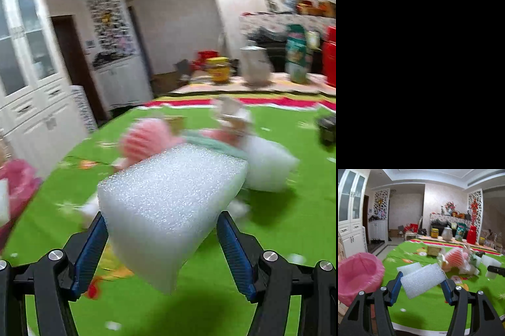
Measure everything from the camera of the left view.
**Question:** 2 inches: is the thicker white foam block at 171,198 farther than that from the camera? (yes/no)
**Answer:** yes

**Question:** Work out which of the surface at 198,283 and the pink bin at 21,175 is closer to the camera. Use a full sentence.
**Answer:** The surface at 198,283 and the pink bin at 21,175 differ in depth, and the closer of them is the surface at 198,283.

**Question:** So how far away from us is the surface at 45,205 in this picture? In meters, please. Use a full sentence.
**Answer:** The surface at 45,205 lies at roughly 0.337 meters from the camera.

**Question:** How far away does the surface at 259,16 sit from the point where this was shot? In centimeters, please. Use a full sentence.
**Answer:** The surface at 259,16 has a depth from the camera of 163.3 centimeters.

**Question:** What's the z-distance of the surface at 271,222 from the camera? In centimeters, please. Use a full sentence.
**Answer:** The surface at 271,222 has a depth from the camera of 20.4 centimeters.

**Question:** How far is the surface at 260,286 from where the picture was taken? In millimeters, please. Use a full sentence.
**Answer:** In this image, the depth of the surface at 260,286 is roughly 58 millimeters.

